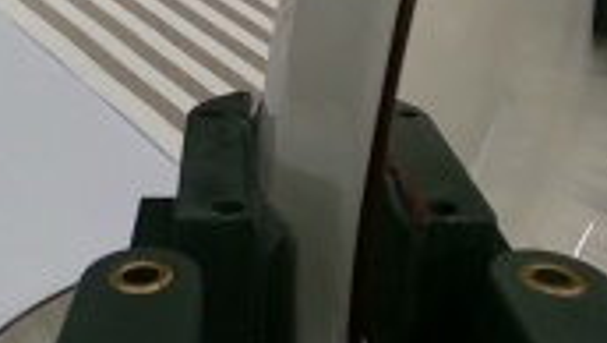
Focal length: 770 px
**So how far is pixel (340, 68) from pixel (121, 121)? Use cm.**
about 27.3 cm

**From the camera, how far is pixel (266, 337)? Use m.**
about 0.089 m

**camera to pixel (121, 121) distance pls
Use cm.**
about 33.5 cm

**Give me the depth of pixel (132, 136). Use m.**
about 0.328 m

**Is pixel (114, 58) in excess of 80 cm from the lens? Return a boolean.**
false

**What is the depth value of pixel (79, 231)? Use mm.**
about 279 mm

